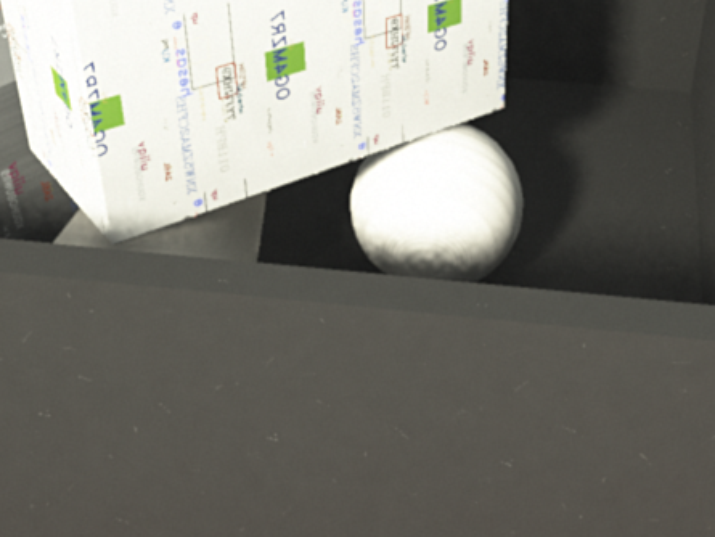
what depth is point column 346, row 179 at
I need it in metres. Round it. Leave out the unit.

0.46

Seen from the camera, which is farther off, the box seen at column 253, row 18 or point column 360, row 286?

box seen at column 253, row 18

Please estimate how far the box seen at column 253, row 18 lies from the ball seen at column 437, row 206. I need it in metres. Round it. Leave out the unit.

0.09

The ball seen at column 437, row 206 vs point column 624, row 66: is the first one nearer the camera?

Yes

Does the gap between the lens and point column 341, row 31 exceed 0.2 metres?

Yes

What depth does the camera see point column 603, row 359 at in metres? Round it. Leave out the unit.

0.25

